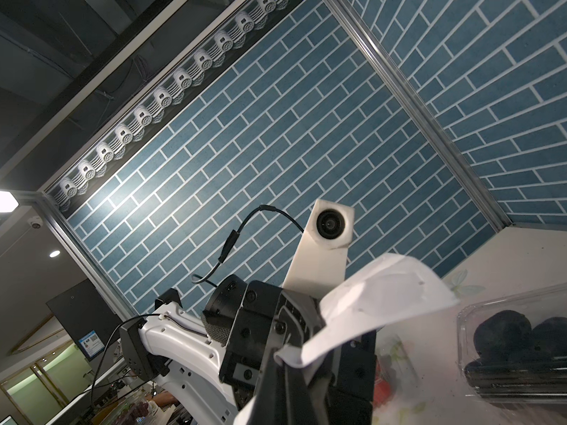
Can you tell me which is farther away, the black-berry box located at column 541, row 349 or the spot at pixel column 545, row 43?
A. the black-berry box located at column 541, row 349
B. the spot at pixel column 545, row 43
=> B. the spot at pixel column 545, row 43
